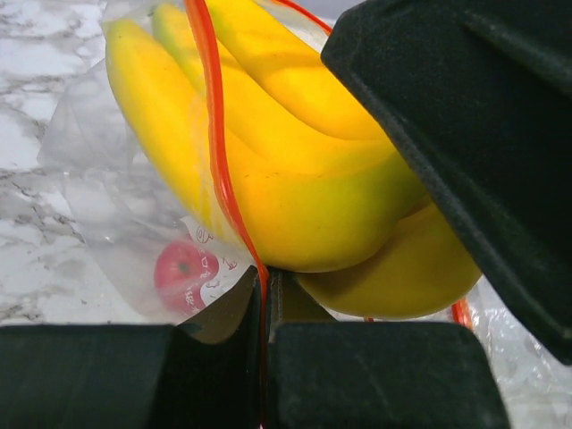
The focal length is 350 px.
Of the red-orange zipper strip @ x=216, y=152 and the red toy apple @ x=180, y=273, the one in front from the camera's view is the red-orange zipper strip.
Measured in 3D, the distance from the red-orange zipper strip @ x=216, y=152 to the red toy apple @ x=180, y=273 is 25.8 cm.
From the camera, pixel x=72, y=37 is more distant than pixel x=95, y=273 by 12.6 cm.
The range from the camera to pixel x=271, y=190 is 11.2 cm.
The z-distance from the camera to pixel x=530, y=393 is 38.4 cm.
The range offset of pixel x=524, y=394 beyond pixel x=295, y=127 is 26.0 cm.
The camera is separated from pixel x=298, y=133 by 12.0 cm.
